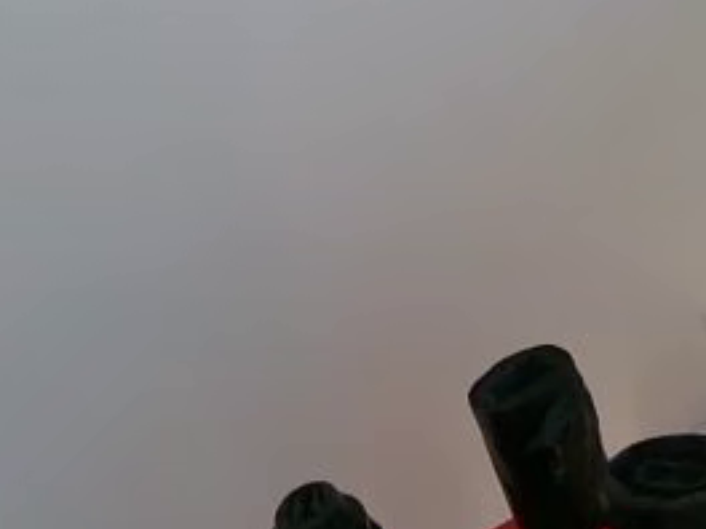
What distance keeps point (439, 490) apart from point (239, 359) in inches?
5.41

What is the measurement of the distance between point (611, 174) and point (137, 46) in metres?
0.259

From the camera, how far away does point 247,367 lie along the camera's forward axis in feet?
1.710

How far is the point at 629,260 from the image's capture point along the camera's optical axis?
0.591 m

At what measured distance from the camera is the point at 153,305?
0.501 metres

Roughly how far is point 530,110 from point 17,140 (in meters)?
0.250

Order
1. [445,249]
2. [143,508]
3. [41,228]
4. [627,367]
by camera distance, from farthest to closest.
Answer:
1. [627,367]
2. [445,249]
3. [143,508]
4. [41,228]

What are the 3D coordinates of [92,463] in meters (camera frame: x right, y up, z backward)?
(-0.117, -0.092, -0.503)

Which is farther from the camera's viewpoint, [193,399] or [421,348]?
[421,348]

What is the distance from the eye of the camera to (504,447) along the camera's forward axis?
392 millimetres

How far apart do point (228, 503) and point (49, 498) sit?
83 mm

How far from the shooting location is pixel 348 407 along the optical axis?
21.42 inches

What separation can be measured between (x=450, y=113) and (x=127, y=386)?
0.205m

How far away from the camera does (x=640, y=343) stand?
604 mm

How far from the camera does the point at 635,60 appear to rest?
1.870 feet

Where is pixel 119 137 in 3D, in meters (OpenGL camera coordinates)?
(-0.101, 0.056, -0.485)

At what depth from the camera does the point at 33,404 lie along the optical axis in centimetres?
49.0

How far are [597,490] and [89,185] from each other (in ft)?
0.838

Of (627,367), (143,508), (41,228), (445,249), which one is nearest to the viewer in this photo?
(41,228)

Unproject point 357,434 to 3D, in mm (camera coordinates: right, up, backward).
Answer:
(3, -88, -549)

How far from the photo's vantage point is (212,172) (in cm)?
50.1

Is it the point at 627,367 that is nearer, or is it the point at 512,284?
the point at 512,284

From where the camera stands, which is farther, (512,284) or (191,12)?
(512,284)
